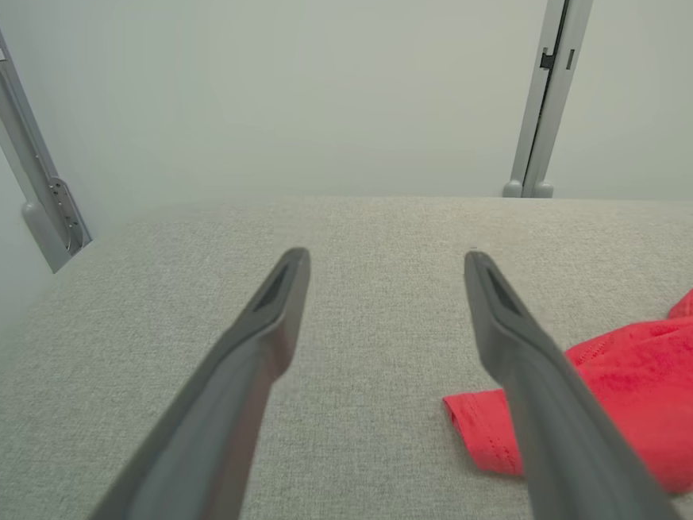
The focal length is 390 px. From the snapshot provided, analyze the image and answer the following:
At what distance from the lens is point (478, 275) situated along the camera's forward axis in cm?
9.3

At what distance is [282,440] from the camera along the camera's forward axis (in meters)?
0.224

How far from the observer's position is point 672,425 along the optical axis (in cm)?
18.4

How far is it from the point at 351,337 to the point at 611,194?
786 millimetres

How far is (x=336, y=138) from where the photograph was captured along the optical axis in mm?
776

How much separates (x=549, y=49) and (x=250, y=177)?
635mm

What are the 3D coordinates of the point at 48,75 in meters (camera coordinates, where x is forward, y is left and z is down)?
(0.736, 0.567, -0.352)

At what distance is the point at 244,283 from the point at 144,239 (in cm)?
15.5

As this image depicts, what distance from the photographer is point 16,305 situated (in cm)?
73.7

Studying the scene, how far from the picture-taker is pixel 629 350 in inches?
8.92

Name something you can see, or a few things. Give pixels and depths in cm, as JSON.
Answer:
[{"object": "garment", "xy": [692, 382], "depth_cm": 21.3}]

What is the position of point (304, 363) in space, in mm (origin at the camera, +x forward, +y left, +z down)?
(263, 27, 68)

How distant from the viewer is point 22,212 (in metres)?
0.737

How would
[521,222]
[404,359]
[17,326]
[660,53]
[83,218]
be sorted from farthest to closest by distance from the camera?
[83,218], [660,53], [521,222], [17,326], [404,359]

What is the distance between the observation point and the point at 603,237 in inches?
14.64

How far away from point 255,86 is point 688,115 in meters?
0.847

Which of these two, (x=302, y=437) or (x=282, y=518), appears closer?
(x=282, y=518)

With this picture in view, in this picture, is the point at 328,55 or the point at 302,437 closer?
the point at 302,437
